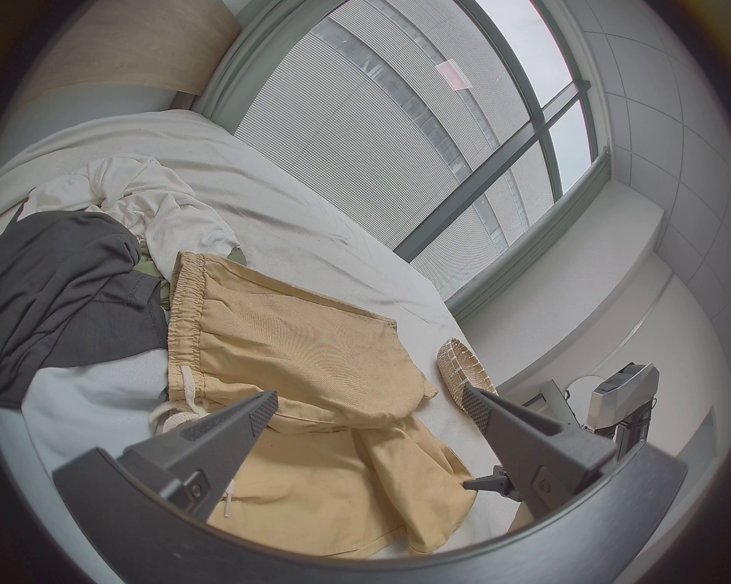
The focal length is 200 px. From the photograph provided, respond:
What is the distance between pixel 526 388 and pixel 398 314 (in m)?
2.293

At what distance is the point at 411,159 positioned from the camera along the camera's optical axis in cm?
108.3

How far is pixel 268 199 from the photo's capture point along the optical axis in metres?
0.504

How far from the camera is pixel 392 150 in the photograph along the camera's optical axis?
40.49 inches

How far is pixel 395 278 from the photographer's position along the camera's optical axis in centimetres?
88.6

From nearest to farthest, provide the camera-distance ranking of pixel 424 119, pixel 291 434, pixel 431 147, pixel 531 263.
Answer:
pixel 291 434 → pixel 424 119 → pixel 431 147 → pixel 531 263

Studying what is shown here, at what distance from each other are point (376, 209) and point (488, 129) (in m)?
1.028

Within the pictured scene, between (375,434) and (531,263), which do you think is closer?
(375,434)

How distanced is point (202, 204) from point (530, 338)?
2.190 metres

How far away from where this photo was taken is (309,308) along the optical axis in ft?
1.094

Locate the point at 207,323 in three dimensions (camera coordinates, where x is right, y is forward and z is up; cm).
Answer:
(-14.3, 14.8, -2.9)

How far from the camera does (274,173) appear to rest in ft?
2.367

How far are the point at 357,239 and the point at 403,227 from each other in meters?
0.649

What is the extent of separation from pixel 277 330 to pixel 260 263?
15.5 centimetres

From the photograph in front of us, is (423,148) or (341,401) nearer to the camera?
(341,401)

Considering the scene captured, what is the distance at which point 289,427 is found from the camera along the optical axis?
15.2cm

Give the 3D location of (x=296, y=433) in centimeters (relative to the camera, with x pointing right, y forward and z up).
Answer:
(-6.9, 16.6, -14.2)

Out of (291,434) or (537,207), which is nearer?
(291,434)

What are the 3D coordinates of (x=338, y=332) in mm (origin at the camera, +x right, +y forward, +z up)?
(-48, 344, -72)

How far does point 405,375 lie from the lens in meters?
0.375

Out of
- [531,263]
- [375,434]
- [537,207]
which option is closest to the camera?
[375,434]

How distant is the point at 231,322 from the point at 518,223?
2037mm

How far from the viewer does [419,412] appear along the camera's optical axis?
357 mm
